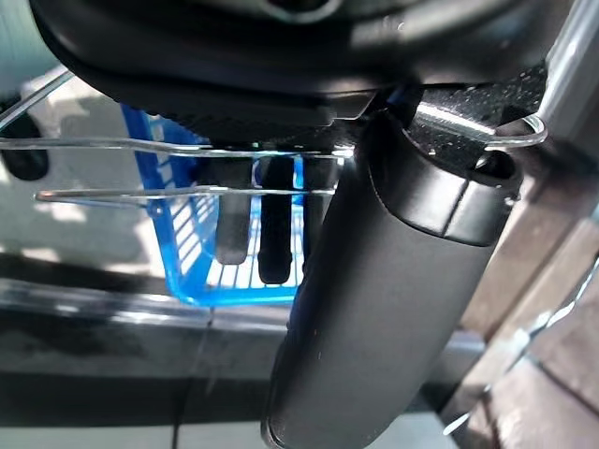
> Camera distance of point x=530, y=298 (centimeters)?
81.5
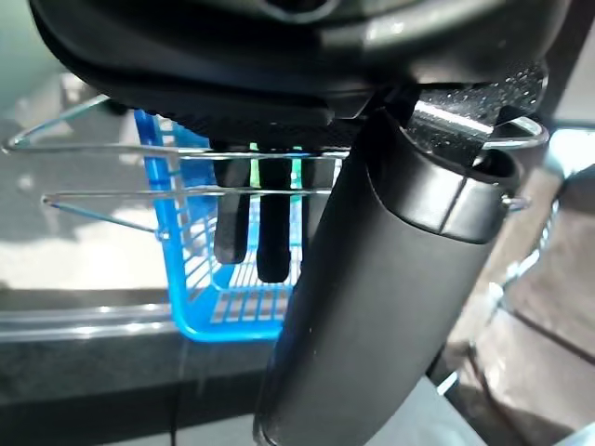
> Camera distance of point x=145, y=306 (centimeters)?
58.6
